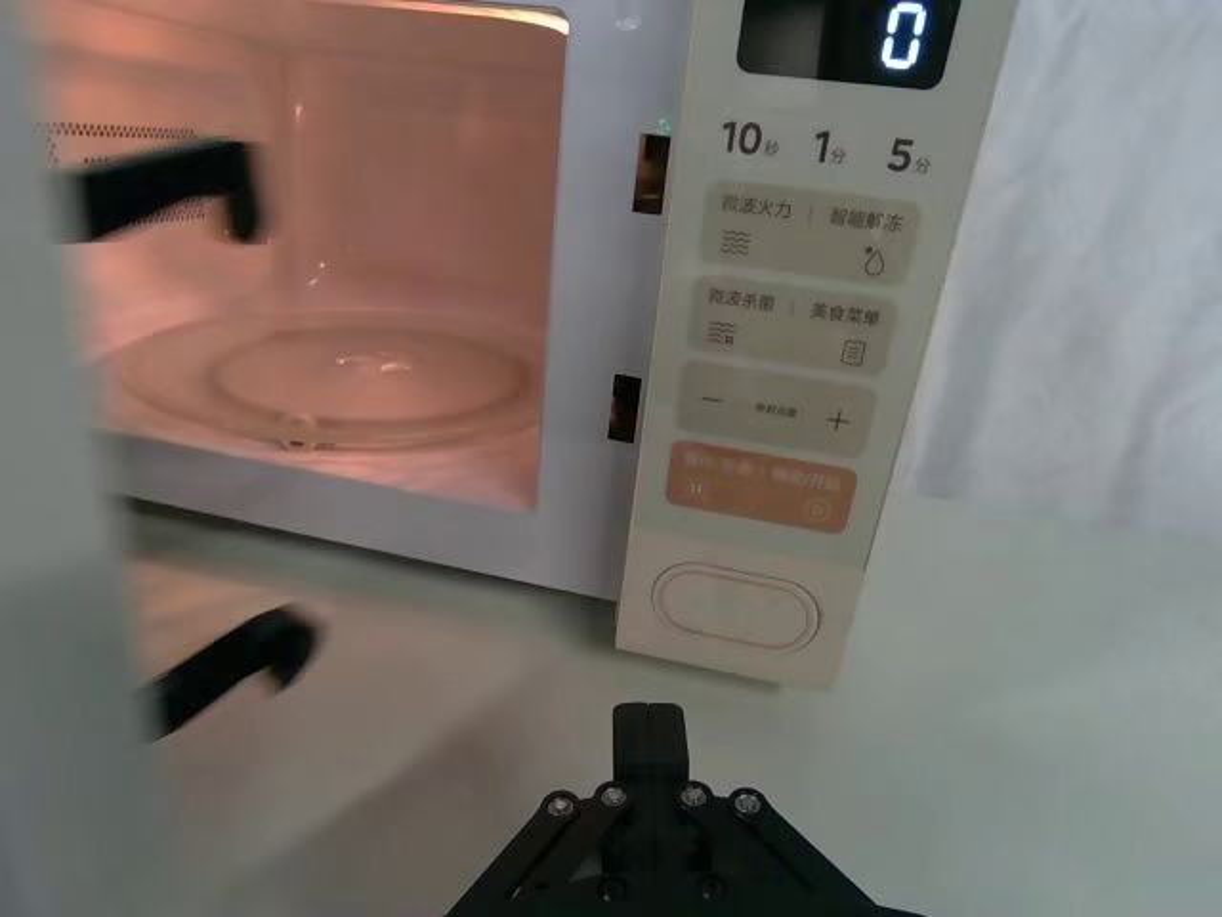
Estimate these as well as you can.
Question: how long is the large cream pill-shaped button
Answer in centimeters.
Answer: 5.8 cm.

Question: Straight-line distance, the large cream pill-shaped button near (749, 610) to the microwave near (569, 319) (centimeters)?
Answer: 11.6 cm.

